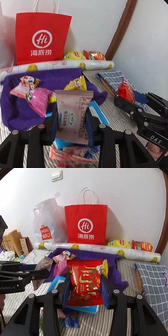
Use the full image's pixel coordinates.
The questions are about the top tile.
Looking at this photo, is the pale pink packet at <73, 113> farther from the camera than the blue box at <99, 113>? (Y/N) N
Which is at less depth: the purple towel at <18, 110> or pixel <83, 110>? pixel <83, 110>
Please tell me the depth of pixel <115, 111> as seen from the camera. about 35.2 cm
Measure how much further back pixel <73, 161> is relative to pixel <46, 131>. about 7.2 cm
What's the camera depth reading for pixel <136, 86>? about 60.9 cm
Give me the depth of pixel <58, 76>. about 37.6 cm
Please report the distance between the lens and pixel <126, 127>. about 30.4 cm
